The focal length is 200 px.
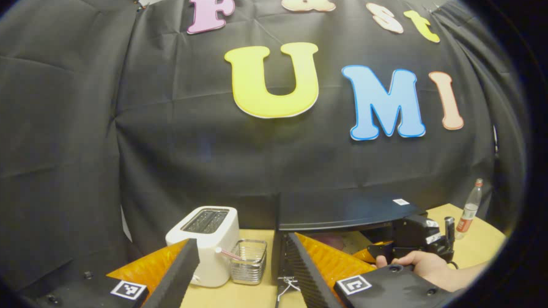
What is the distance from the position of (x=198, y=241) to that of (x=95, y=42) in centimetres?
98.8

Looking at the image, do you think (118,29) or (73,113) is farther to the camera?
(118,29)

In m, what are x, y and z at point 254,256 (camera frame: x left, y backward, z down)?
(0.038, -0.457, 0.313)

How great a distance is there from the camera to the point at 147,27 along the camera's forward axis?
685 millimetres

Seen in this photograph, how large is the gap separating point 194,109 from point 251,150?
0.896 ft

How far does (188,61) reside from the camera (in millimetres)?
669

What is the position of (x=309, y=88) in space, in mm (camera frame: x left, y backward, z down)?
(-132, -650, -260)

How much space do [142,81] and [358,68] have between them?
90.2 cm

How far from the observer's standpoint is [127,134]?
625mm

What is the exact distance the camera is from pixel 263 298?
33.4 centimetres

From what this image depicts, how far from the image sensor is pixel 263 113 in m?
0.651

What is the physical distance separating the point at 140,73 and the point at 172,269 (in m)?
0.904

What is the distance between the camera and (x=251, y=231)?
0.676 meters

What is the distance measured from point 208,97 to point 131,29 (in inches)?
31.01

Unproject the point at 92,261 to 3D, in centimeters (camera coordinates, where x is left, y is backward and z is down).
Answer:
(62.6, -36.3, 46.4)

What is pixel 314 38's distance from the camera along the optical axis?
66.2 cm

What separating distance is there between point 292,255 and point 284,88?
64.3 cm

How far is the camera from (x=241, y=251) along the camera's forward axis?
461 millimetres

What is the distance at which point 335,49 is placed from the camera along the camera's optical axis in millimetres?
662

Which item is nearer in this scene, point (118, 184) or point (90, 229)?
point (90, 229)

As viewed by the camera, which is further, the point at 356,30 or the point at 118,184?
the point at 356,30
